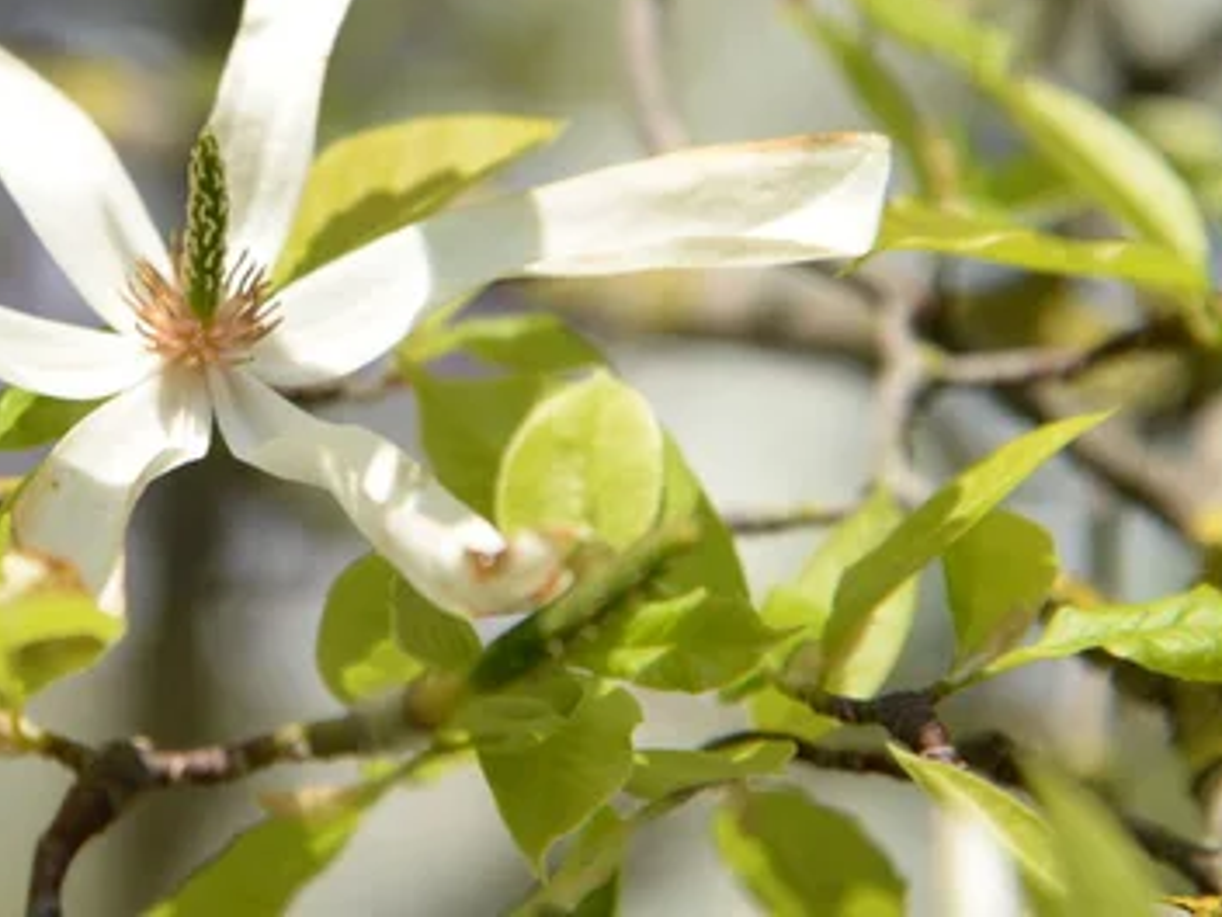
Determine whether the white magnolia flower is positioned at a distance of less than 0.68 metres from the camera. Return JSON.
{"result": true}
The white magnolia flower at pixel (244, 199) to the curved petal at pixel (588, 241), how far in m? Roughly is fine. Return JSON.
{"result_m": 0.03}
From the camera, how far is the green pistil cone at pixel (206, 227) in m? Roughly is fine. Return JSON.
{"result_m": 0.27}
Q: distance between the point at (619, 505) and the green pistil cone at pixel (206, 227) in m? Roughly is fine. Return JSON.
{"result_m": 0.04}
How far is the point at (130, 432) to the point at (432, 234) in m? Roughly is fine. Return JSON.
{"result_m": 0.03}
how far away is the curved petal at pixel (588, 241) from the camera in this shot
In m, please. Roughly is fine. Return JSON.
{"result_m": 0.27}
